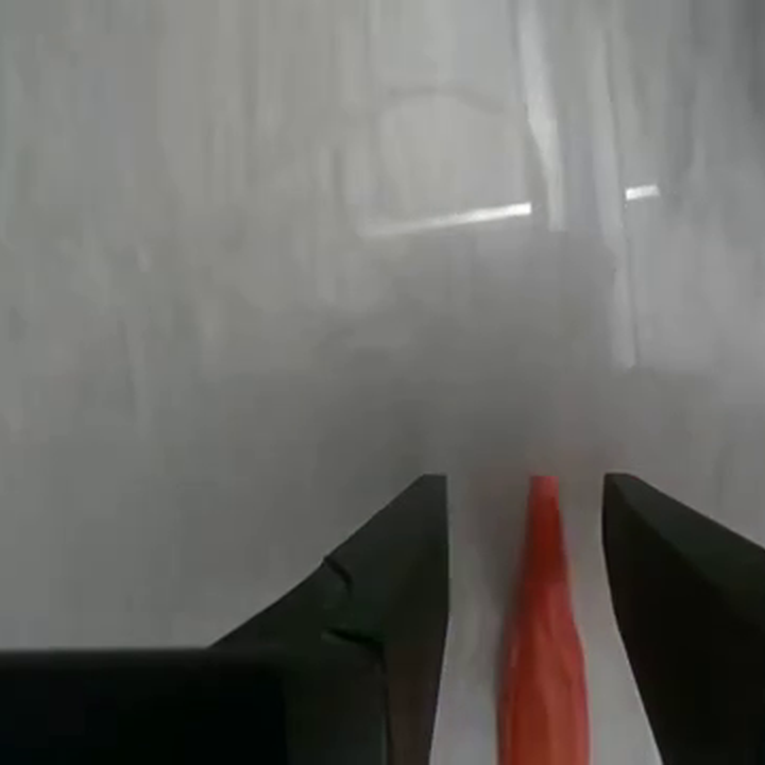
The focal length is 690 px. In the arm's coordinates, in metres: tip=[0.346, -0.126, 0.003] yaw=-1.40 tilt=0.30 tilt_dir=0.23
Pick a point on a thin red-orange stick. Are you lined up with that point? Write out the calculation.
Thin red-orange stick: at (536, 617)
Spot straight below the gripper: (518, 494)
Error right in the picture ≈ 0.003 m
Error up in the picture ≈ -0.020 m
Picture right, in the arm's axes = (cos(yaw), sin(yaw)) = (cos(-1.40), sin(-1.40)) = (0.170, -0.985)
Picture up, in the arm's axes = (-sin(yaw), cos(yaw)) = (0.985, 0.170)
Move = error right × picture right + error up × picture up = 0.003 × (0.170, -0.985) + (-0.020) × (0.985, 0.170) = (-0.019, -0.006) m
New position = tip + move = (0.346, -0.126) + (-0.019, -0.006) = (0.327, -0.132) m
Length of the move = √((-0.019)² + (-0.006)²) = 0.01992 m
Lined up (within 0.02 m)? 0.01992 < 0.02, so yes
